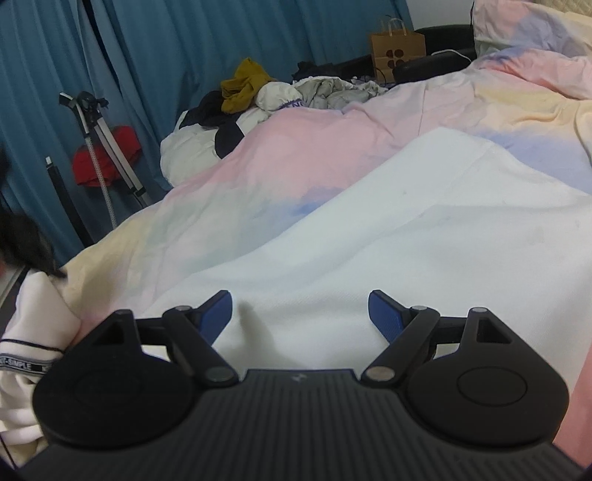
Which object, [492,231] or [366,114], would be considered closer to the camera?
[492,231]

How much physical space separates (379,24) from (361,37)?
138mm

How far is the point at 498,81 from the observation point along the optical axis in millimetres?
400

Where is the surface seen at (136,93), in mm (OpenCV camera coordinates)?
(-783, -657, 1014)

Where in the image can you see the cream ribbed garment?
(33, 333)

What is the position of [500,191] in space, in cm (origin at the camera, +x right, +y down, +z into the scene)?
(17.7, -3.6, 19.6)

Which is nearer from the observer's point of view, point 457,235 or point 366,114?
point 457,235

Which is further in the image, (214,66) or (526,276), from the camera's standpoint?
(214,66)

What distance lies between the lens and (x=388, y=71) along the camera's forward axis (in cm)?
105.7

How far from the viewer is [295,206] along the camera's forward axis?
27.7 centimetres

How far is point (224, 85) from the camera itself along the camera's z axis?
92.4 cm

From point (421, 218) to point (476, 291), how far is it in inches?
3.02

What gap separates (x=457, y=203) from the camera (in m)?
0.205

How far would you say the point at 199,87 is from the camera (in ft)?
3.527

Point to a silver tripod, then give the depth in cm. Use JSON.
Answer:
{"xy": [107, 148], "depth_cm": 92.2}

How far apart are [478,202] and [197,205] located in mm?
319

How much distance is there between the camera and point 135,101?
1025mm

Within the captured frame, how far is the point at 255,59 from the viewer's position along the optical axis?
42.02 inches

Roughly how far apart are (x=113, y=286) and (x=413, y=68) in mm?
920

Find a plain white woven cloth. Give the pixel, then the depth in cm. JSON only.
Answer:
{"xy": [426, 237], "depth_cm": 18.9}
